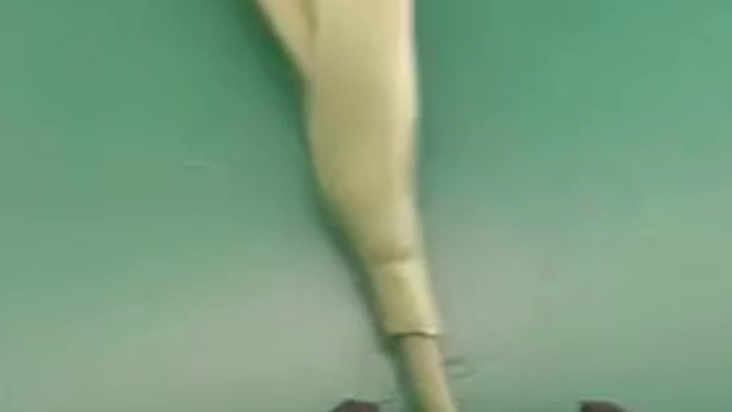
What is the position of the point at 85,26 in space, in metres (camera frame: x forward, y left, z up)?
(0.109, 0.035, 0.022)

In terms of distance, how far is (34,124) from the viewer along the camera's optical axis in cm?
10.5

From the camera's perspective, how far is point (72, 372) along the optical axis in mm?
96

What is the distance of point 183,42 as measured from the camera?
0.362 feet

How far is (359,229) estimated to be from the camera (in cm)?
10.2

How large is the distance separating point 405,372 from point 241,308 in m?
0.021

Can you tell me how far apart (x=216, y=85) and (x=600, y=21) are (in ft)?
0.176

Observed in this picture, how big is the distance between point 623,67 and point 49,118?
0.076 m

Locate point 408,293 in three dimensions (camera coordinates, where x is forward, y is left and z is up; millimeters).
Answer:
(101, -5, -11)

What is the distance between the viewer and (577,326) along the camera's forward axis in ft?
0.342

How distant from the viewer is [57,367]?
96 millimetres

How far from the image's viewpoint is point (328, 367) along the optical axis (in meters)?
0.099

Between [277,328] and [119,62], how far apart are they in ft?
0.129

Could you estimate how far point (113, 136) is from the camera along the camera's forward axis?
0.105 metres

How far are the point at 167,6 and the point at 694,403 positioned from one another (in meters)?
0.085

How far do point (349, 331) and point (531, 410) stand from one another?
0.025 m

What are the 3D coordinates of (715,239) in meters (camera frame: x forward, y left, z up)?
(0.110, -0.047, -0.005)

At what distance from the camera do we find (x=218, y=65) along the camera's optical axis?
0.110m
